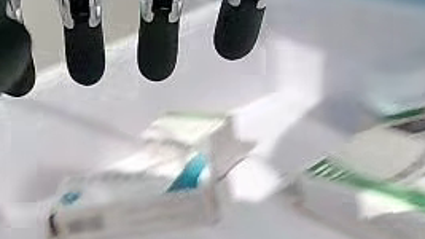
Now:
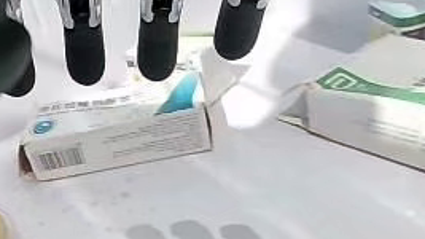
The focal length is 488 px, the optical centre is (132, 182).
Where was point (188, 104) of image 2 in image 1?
[196, 183]
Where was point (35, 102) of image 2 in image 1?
[63, 173]
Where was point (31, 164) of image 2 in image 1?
[57, 230]
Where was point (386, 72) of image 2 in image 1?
[368, 164]
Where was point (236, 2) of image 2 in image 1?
on the gripper
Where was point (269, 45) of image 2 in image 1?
[276, 123]
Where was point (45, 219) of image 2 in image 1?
out of view
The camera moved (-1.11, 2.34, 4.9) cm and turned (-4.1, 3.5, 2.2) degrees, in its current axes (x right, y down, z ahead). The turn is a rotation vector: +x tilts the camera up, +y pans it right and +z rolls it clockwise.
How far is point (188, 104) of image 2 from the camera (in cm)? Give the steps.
Same point in image 1: (196, 183)
Lens distortion: small
With the camera's turn undone = (196, 183) rotated by (4.1, -3.5, -2.2) degrees = (165, 146)
Shift in y = 146 - 104 = 42 px
Pixels from centre = 146 - 182 = -36 px
Depth = (focal length * move down - pixels from centre * move ahead) / shift = (488 * 2.34 - (-36) * 4.9) / 42 = (1141.92 - (-176.4)) / 42 = 1318.32 / 42 = 31.4 cm
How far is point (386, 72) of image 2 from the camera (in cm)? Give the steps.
Same point in image 1: (368, 164)
Lens distortion: small
With the camera's turn undone = (368, 164) rotated by (4.1, -3.5, -2.2) degrees = (332, 122)
Shift in x = 332 - 386 = -54 px
Pixels from centre = 332 - 132 = 200 px
Depth = (focal length * move right - pixels from centre * move ahead) / shift = (488 * (-1.11) - 200 * 4.9) / (-54) = (-541.68 - 980) / (-54) = -1521.68 / (-54) = 28.2 cm
